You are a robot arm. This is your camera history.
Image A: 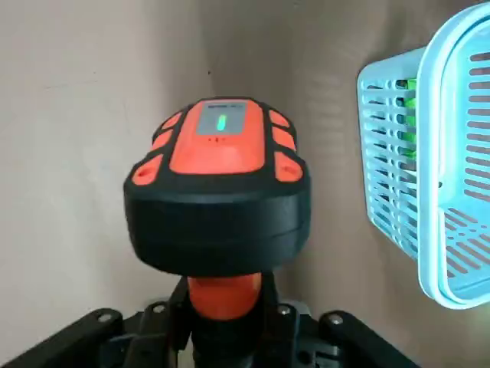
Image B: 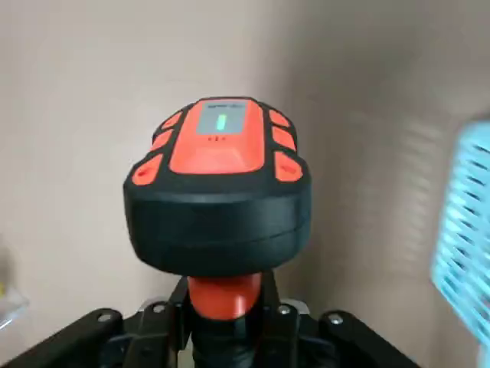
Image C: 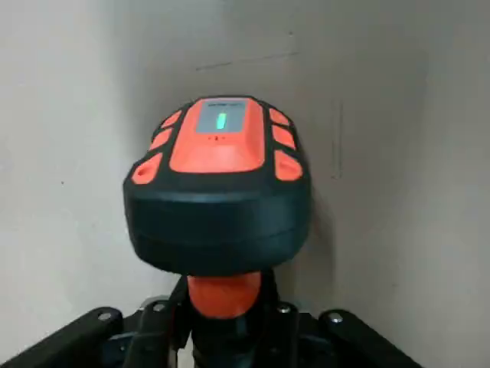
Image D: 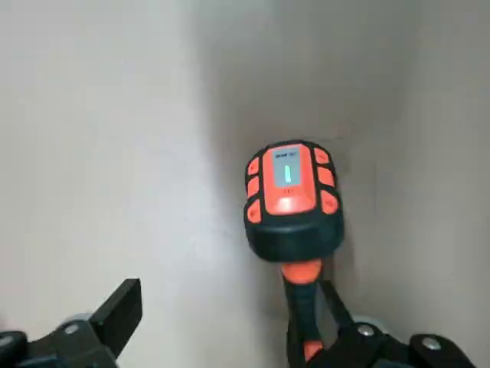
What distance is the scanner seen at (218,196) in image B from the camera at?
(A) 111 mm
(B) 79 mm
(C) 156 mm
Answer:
B
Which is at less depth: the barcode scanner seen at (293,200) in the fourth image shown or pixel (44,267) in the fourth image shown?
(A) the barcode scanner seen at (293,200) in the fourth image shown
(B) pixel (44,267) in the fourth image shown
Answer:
A
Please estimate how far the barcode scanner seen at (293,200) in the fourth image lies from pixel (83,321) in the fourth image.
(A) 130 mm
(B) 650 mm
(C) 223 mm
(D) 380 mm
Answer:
A
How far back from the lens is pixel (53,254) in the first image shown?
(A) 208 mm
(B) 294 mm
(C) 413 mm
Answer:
C
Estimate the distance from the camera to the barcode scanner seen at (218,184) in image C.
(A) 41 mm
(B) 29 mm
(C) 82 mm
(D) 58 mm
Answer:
C
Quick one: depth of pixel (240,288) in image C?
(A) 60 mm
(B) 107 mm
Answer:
B
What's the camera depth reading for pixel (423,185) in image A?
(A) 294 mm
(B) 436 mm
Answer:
A
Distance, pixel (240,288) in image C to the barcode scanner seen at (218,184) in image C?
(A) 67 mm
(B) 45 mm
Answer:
B
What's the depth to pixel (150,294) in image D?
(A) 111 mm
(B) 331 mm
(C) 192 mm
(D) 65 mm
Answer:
B
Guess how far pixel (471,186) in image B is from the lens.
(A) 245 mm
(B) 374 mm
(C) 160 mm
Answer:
B
